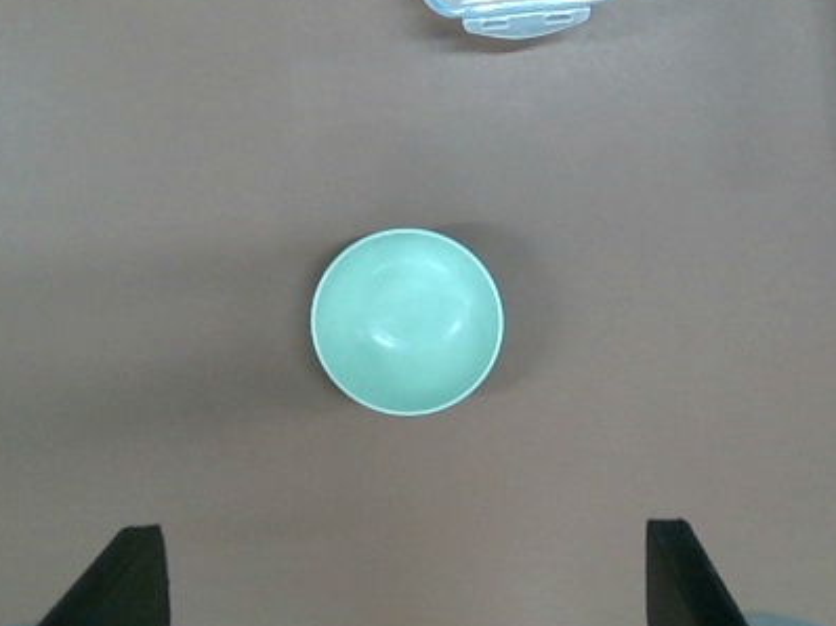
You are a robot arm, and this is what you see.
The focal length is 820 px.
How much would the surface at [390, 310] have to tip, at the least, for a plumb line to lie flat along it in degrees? 87°
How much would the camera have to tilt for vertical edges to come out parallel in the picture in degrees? 76°
